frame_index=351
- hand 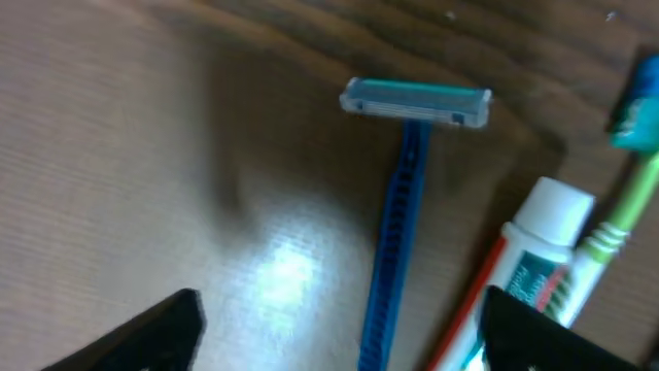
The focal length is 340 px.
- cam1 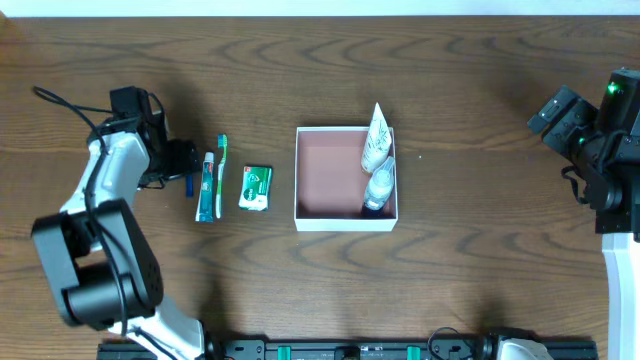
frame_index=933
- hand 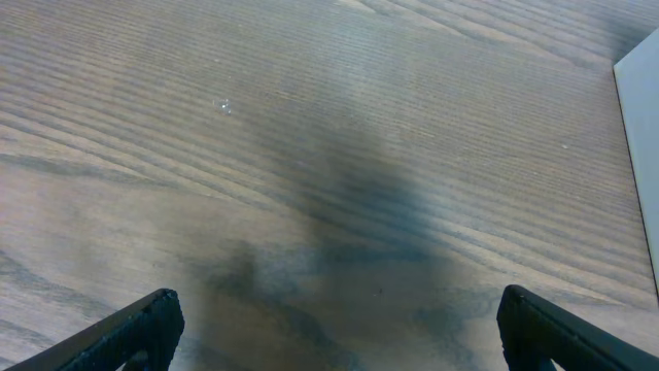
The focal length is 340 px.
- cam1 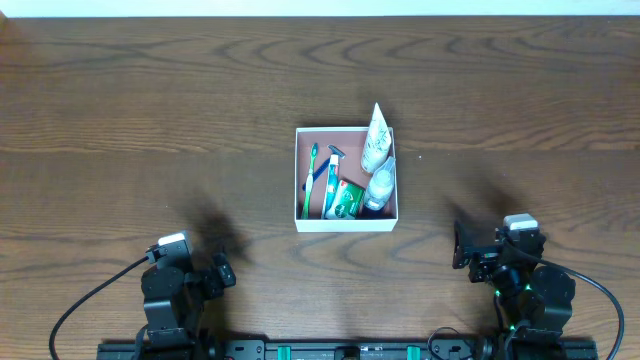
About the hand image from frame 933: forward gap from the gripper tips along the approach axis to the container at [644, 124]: 14.6 centimeters
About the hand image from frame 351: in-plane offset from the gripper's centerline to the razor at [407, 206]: 2.8 centimeters right, then 1.2 centimeters up
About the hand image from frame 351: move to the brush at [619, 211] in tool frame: 10.4 centimeters right, then 1.2 centimeters up, then 3.2 centimeters forward
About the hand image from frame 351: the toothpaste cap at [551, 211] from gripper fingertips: 7.6 centimeters
